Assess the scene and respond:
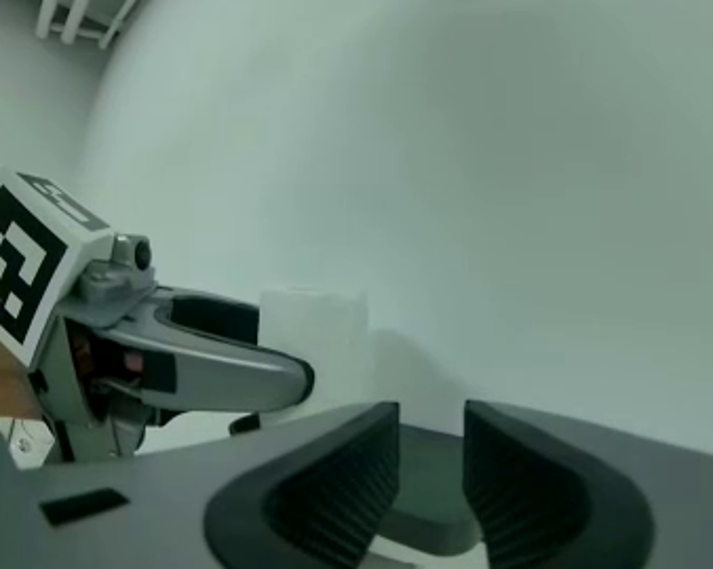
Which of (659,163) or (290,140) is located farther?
(290,140)

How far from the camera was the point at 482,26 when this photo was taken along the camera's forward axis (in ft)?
0.603

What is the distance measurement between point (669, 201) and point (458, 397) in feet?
0.587

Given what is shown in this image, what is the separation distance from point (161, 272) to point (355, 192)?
1.283 feet

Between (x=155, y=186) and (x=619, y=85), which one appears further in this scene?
(x=155, y=186)

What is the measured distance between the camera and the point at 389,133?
234 millimetres

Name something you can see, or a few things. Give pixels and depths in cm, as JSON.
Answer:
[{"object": "roll", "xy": [315, 325], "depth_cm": 16.9}]

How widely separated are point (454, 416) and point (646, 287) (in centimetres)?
14.5

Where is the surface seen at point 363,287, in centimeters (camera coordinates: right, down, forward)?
(0.5, 0.3, 24.7)

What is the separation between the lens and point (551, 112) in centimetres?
15.8

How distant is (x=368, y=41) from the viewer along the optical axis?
0.821 feet

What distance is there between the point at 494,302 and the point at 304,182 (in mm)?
200

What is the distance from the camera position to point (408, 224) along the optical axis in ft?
0.732

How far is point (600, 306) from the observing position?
0.480ft

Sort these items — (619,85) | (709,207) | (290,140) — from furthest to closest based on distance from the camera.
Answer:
(290,140) → (619,85) → (709,207)

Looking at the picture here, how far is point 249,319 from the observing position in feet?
0.742

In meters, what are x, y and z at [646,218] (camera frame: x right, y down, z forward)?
(0.159, -0.034, 0.128)

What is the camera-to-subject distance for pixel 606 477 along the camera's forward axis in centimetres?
4.7
